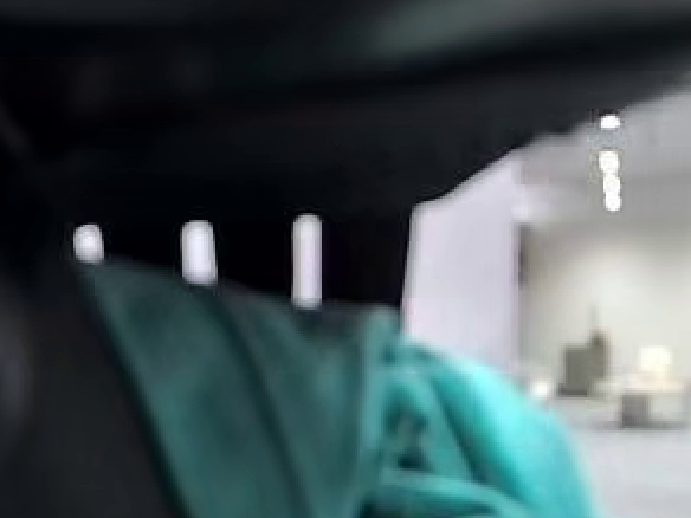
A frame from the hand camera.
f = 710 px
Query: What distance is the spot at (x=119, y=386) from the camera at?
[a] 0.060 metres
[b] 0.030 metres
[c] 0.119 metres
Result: a
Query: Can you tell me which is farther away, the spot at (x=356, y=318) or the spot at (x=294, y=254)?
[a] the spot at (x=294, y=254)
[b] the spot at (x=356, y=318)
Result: a
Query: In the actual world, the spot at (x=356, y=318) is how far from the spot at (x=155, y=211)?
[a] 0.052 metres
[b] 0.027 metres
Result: b
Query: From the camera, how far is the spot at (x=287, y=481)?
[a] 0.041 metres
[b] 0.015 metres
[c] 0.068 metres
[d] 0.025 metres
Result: c
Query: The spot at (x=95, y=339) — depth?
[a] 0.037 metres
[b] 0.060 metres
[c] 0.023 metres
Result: b
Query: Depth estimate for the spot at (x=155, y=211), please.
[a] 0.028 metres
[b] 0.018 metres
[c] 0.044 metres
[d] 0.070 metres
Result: d
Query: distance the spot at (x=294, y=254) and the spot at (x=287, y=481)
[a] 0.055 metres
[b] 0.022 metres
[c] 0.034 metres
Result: a
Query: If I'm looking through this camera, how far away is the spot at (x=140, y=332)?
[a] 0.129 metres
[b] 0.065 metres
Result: b
